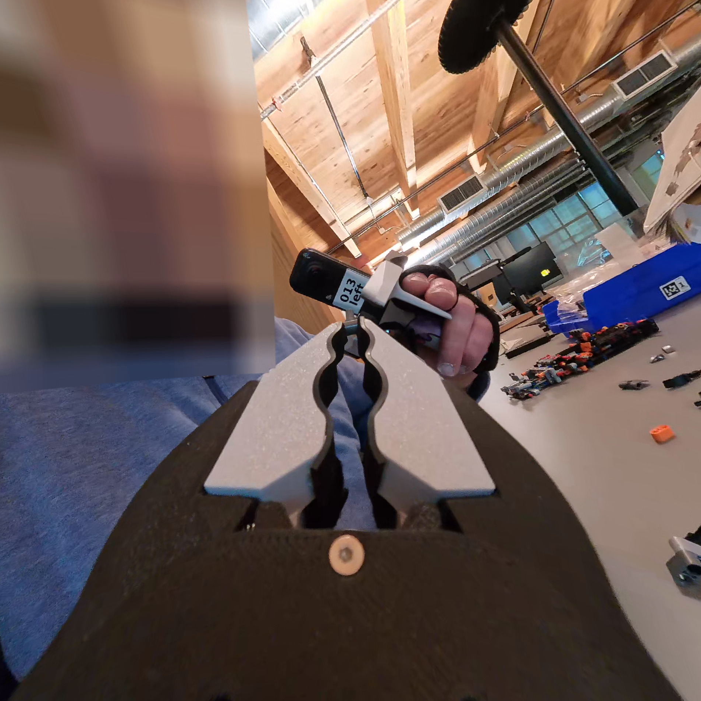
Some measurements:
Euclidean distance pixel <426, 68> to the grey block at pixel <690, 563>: 4.30 metres
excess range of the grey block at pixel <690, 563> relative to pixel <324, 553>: 0.09 metres
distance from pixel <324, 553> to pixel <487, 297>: 2.66 metres
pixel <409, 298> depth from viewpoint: 0.19 metres
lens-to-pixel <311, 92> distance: 2.71 metres
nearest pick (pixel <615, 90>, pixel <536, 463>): pixel <536, 463>
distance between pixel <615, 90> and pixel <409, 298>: 6.49 metres
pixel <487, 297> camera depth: 2.41 metres
